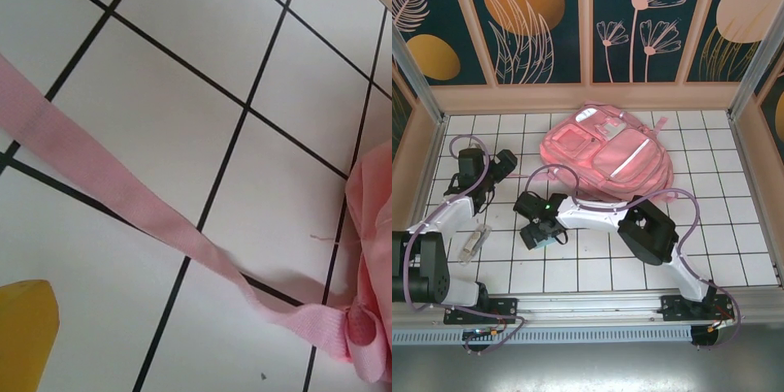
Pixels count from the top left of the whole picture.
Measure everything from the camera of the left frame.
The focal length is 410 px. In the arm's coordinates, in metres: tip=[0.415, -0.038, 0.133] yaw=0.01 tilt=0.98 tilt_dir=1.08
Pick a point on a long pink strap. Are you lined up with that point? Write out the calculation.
Long pink strap: at (78, 162)
Where the gripper would land, going straight down: (99, 302)
Offset right in the picture ≈ -0.018 m
Offset up in the picture ≈ 0.064 m
Picture right, in the arm's axes = (cos(yaw), sin(yaw)) = (cos(0.01), sin(0.01)) = (1.000, 0.010)
Picture up, in the arm's axes = (-sin(yaw), cos(yaw)) = (-0.010, 1.000)
Move = offset right · picture right + offset up · picture up = -0.018 · (1.000, 0.010) + 0.064 · (-0.010, 1.000) = (-0.019, 0.064) m
Target = tip + move = (0.415, -0.038) + (-0.019, 0.064) = (0.396, 0.026) m
Distance to move = √((-0.019)² + 0.064²) = 0.067 m
Lined up (within 0.02 m)? 0.067 ≥ 0.02, so no
